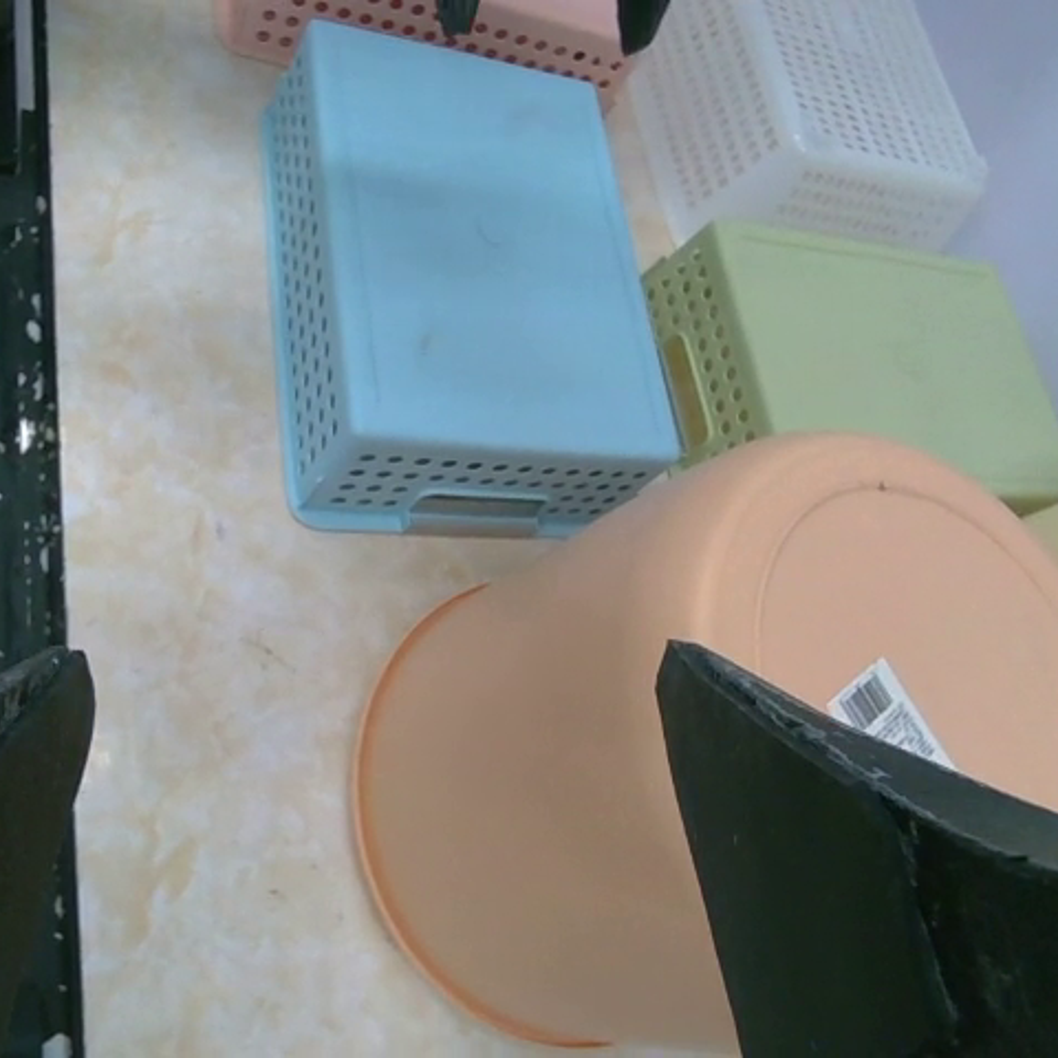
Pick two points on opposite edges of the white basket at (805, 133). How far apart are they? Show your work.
Real size: about 24.2 cm
Edge pixels: (640, 124), (962, 124)
Size in pixels = 962 - 640 = 322 px
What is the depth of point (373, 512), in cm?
52.1
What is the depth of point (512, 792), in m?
0.339
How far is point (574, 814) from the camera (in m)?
0.310
